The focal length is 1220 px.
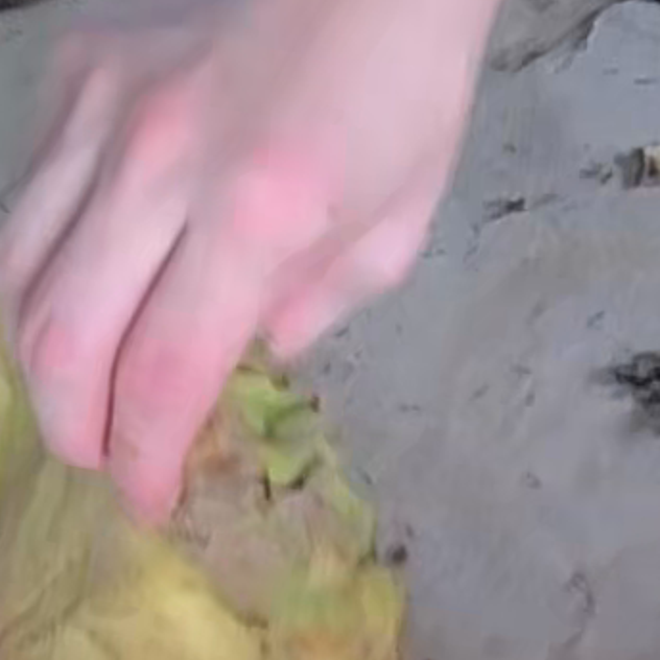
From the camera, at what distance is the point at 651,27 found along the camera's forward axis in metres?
0.688

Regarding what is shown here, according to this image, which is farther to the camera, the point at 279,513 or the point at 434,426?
the point at 434,426

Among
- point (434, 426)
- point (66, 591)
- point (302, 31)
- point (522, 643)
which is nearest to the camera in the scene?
point (302, 31)

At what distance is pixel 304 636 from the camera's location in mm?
279

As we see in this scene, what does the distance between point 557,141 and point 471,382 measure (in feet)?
0.503

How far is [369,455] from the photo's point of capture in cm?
53.7

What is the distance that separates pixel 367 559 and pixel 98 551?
0.235 feet

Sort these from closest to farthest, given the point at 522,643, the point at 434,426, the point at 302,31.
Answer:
the point at 302,31
the point at 522,643
the point at 434,426

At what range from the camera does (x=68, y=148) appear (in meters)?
0.250

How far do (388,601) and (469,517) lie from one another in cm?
24.4

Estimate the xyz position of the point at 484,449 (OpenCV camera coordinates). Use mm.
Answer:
(69, 54, 548)

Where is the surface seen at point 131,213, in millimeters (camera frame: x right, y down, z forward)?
(-39, -23, 237)

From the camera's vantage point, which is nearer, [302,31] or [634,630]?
[302,31]

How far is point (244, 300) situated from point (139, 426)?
0.116 ft

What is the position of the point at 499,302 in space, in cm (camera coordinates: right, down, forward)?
(8.1, -1.3, 58.7)

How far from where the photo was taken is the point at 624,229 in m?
0.610

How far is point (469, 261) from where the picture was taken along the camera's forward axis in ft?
1.966

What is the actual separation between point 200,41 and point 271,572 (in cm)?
11.6

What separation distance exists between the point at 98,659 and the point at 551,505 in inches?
10.69

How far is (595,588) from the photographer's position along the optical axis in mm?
515

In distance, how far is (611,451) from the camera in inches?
21.53

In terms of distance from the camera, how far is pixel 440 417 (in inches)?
21.83

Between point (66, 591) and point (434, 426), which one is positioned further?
point (434, 426)
